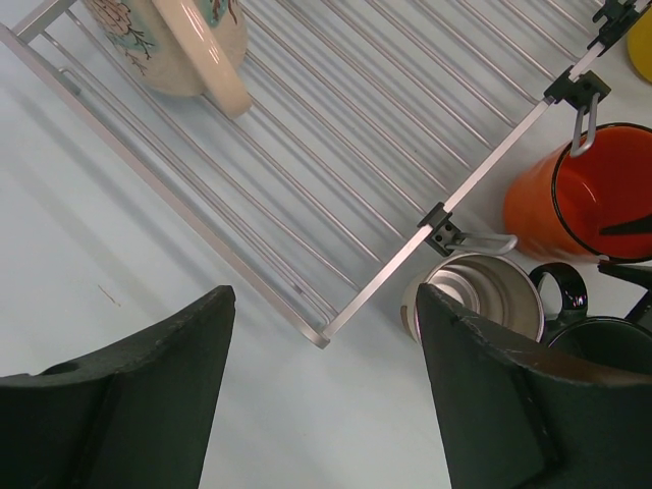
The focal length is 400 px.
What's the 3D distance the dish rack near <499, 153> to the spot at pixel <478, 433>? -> The Euclidean distance from the dish rack near <499, 153> to the spot at pixel <478, 433> measures 21.7 cm.
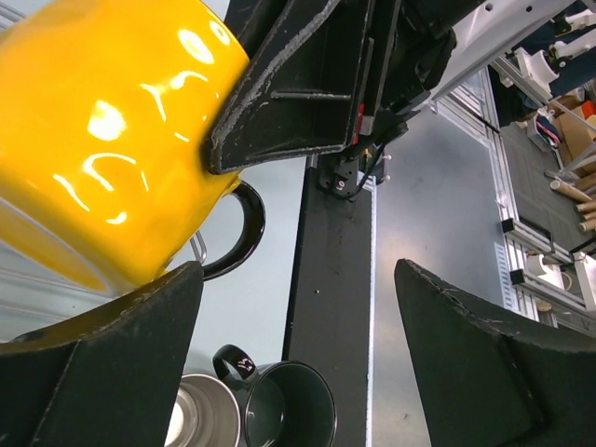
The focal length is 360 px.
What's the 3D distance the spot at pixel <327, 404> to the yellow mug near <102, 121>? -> The Euclidean distance from the spot at pixel <327, 404> to the yellow mug near <102, 121> measures 31.0 cm.
